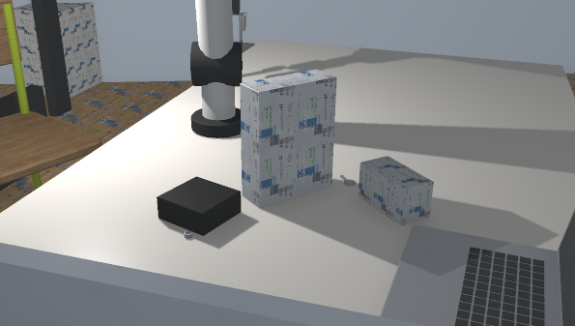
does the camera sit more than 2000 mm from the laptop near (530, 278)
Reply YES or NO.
NO
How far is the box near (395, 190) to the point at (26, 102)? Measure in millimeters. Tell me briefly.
Somewhere around 1483 mm.
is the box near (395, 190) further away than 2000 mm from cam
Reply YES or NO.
NO
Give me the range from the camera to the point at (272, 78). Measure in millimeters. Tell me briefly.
Close to 1097 mm.
